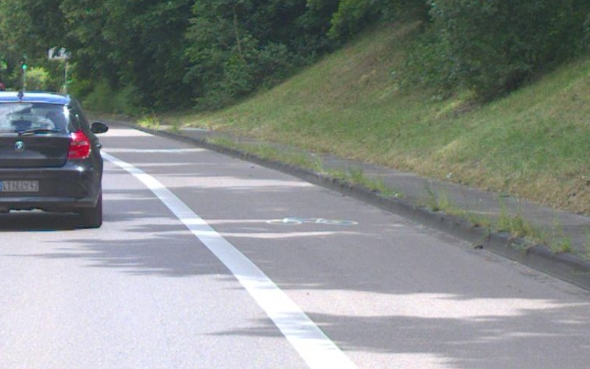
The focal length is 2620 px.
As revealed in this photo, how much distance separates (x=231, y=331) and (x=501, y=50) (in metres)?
30.5

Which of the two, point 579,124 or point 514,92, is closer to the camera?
point 579,124

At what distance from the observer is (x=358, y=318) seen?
1720cm

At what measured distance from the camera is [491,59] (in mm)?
47556

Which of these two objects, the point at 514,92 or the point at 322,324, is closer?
the point at 322,324

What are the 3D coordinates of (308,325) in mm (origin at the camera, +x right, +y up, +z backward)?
(81, -881, -16548)

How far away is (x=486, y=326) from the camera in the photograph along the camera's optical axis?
16719 millimetres

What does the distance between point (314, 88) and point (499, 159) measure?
40.9 m

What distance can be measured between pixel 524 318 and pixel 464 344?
1835 mm

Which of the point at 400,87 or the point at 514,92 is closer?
the point at 514,92

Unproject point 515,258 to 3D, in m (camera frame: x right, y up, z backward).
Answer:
(1.95, -0.65, -23.49)

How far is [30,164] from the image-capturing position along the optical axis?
1019 inches

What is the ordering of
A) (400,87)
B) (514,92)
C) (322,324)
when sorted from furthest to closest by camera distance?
(400,87) → (514,92) → (322,324)

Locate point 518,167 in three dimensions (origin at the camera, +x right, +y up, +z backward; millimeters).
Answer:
(2947, 231, -34895)

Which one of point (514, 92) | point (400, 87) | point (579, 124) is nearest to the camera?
point (579, 124)

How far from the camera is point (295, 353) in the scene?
588 inches

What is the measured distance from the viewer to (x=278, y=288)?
19.6 meters

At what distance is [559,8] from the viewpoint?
45824mm

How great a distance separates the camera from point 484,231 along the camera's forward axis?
25678 millimetres

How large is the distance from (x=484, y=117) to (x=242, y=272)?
25.7m

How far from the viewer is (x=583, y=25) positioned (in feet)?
151

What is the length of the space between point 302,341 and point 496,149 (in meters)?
22.5

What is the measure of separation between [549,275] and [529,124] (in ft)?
61.2
